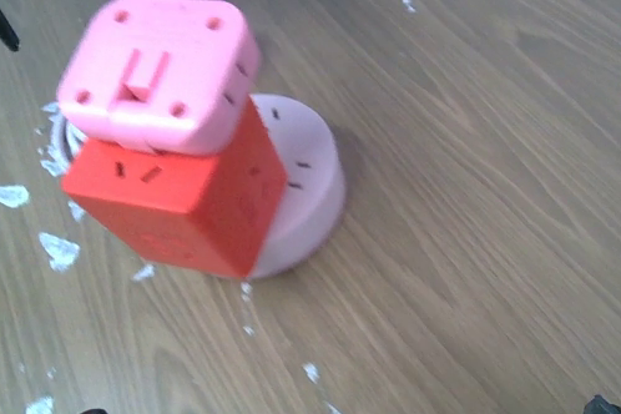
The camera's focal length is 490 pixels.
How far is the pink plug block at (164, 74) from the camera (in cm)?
18.2
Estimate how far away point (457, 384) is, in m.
0.212
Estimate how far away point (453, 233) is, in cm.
24.6
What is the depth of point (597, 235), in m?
0.234
